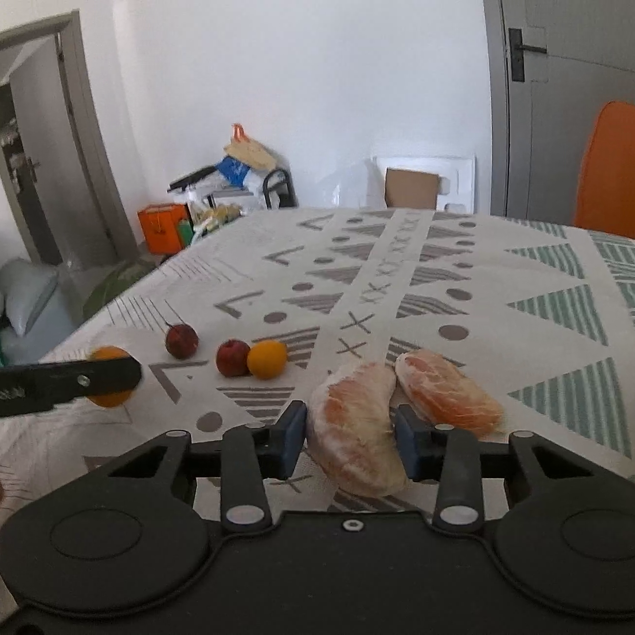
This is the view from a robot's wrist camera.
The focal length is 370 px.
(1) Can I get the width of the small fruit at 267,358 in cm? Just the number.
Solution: 2.5
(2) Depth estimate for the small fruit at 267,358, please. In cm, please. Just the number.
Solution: 21.5
